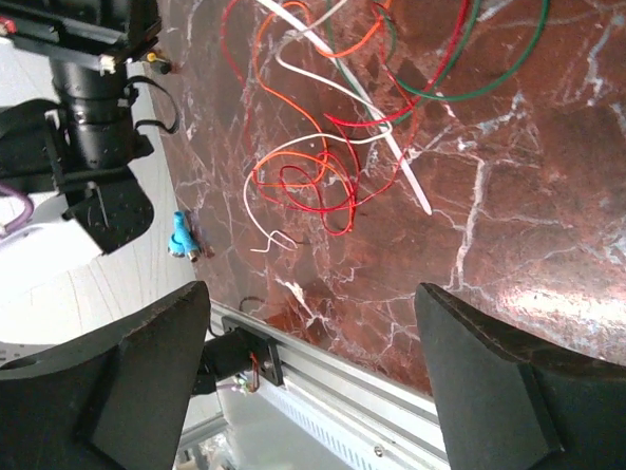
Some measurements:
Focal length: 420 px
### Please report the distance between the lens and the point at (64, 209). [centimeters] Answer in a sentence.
The camera is 37.5 centimeters from the point at (64, 209).

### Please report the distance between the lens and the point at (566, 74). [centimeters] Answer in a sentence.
The camera is 17.8 centimeters from the point at (566, 74).

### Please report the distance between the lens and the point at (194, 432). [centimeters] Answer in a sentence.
The camera is 88.2 centimeters from the point at (194, 432).

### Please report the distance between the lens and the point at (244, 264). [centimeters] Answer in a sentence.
The camera is 57.7 centimeters from the point at (244, 264).

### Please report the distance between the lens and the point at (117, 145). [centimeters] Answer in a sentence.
The camera is 37.1 centimeters from the point at (117, 145).

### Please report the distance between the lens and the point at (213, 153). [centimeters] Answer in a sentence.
The camera is 57.4 centimeters from the point at (213, 153).

